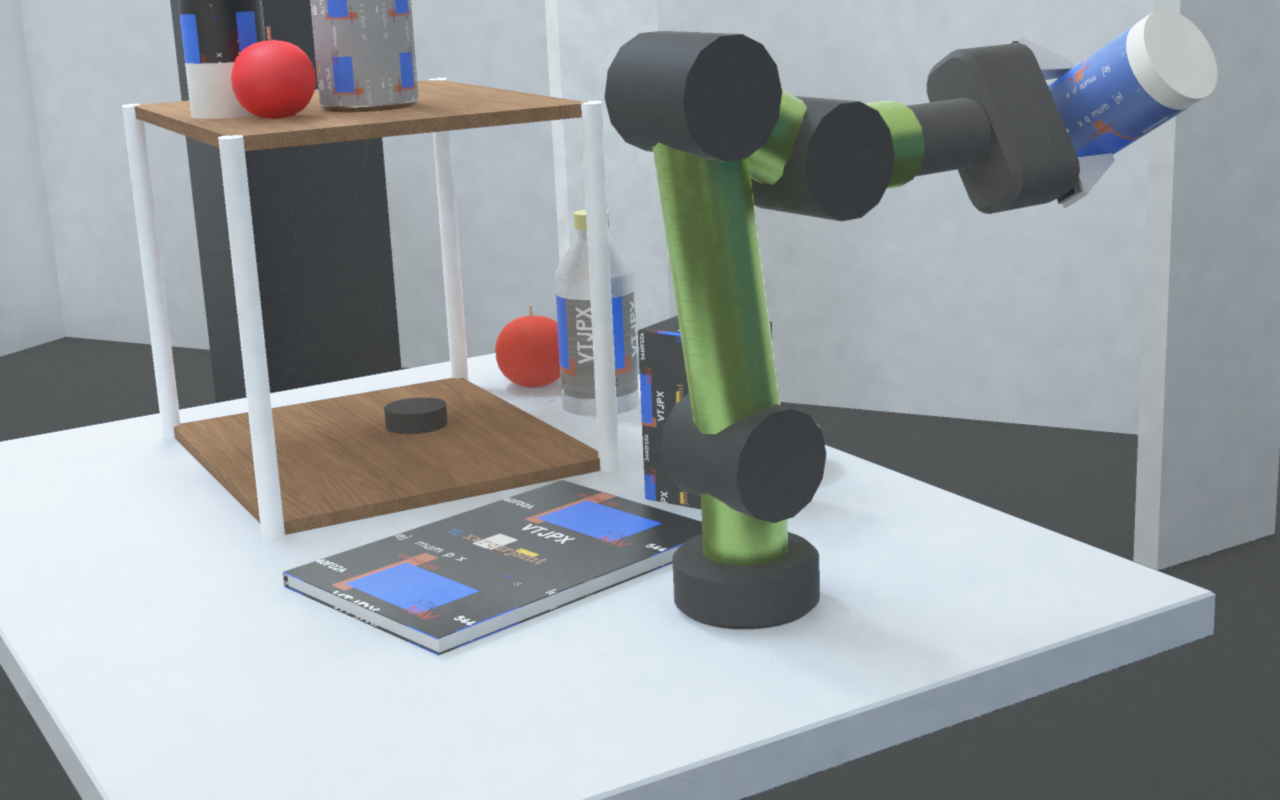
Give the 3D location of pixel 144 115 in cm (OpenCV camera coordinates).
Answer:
(-39.6, -22.7, 135.9)

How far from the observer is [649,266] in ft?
9.559

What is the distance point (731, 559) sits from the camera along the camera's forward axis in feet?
3.351

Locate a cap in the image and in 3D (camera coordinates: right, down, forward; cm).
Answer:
(415, 415), at (-18.5, 1.3, 140.4)

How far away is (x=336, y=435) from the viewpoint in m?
1.414

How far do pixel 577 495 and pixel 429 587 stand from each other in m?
0.190

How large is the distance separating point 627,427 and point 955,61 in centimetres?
47.6

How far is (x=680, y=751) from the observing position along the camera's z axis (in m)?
0.869

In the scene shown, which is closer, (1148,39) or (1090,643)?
(1090,643)

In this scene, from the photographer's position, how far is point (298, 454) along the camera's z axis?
1.367m

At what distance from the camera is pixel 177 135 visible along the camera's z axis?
503.1 cm

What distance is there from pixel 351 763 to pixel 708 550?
10.46 inches

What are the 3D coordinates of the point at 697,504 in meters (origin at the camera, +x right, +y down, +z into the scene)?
(0.041, 0.075, 1.226)

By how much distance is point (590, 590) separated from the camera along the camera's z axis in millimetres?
1078

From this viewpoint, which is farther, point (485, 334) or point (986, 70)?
point (485, 334)

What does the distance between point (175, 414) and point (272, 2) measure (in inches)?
70.21

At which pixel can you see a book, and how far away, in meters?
[495,564], 1.106 meters

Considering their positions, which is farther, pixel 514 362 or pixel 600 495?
pixel 514 362

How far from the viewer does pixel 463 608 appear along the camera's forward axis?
3.401 ft
